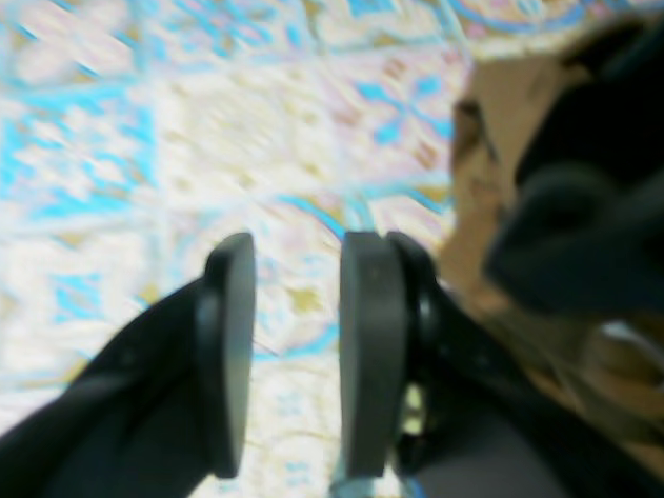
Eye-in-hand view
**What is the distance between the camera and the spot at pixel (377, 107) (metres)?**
~0.320m.

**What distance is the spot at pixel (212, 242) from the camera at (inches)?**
~11.0in.

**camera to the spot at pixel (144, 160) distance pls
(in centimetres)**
~30.9cm.

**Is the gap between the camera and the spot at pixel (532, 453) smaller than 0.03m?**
No.

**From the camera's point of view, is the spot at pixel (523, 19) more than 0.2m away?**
Yes.

